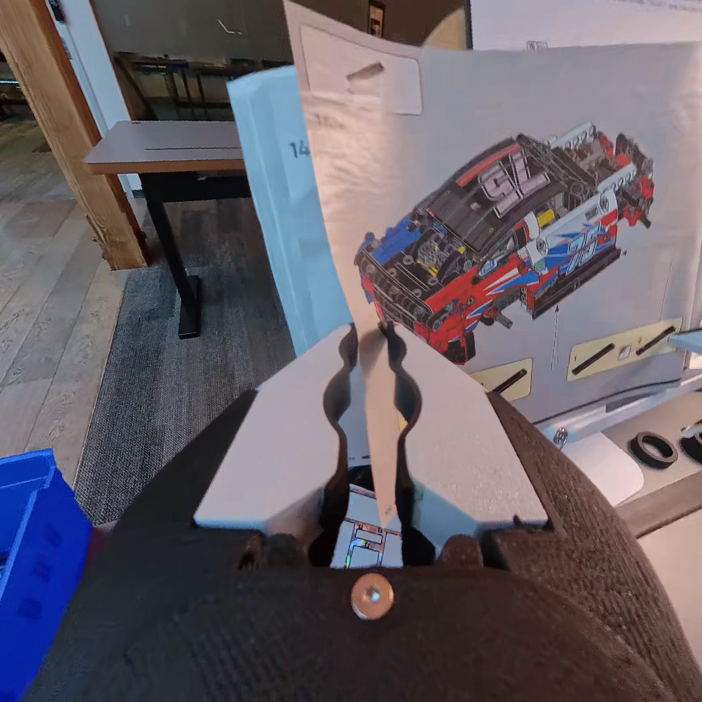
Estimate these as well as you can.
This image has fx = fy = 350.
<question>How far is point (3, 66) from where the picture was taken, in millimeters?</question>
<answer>4605 millimeters</answer>
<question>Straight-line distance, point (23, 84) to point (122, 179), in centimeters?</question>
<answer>150.9 centimeters</answer>
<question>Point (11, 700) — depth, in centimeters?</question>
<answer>20.5 centimeters</answer>
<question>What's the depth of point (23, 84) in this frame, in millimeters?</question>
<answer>1567 millimeters</answer>
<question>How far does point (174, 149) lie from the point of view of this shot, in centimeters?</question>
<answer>126.3 centimeters</answer>
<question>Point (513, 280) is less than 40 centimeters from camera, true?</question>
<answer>yep</answer>
